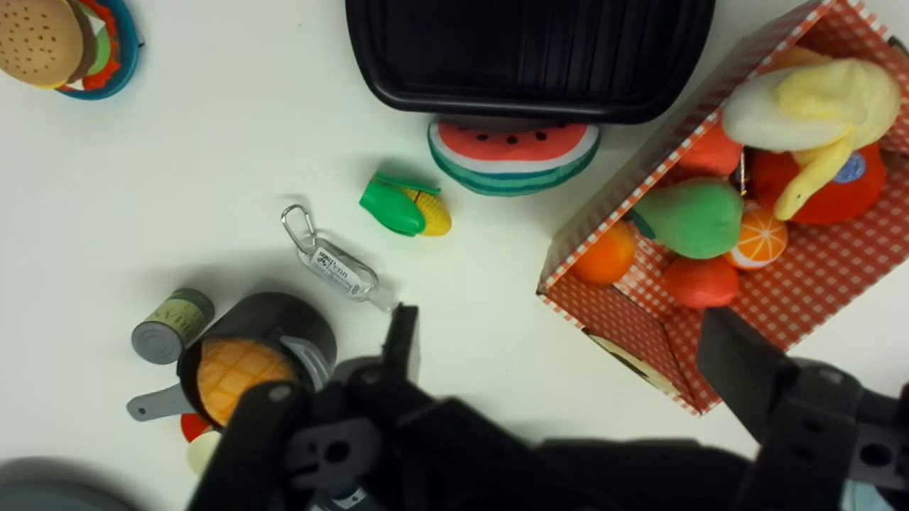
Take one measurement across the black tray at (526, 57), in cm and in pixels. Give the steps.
Real size ~ 24.6 cm
Edge pixels: (357, 62), (697, 62)
Size in pixels = 697 - 357 = 340 px
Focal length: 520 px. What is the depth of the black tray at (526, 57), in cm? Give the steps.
Depth = focal length * real size / size in pixels = 520 * 24.6 / 340 = 37.6 cm
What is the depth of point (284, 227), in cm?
46.3
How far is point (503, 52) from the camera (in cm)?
39.6
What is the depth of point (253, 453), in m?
0.091
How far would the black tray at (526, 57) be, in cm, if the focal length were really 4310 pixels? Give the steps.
Depth = focal length * real size / size in pixels = 4310 * 24.6 / 340 = 311.8 cm
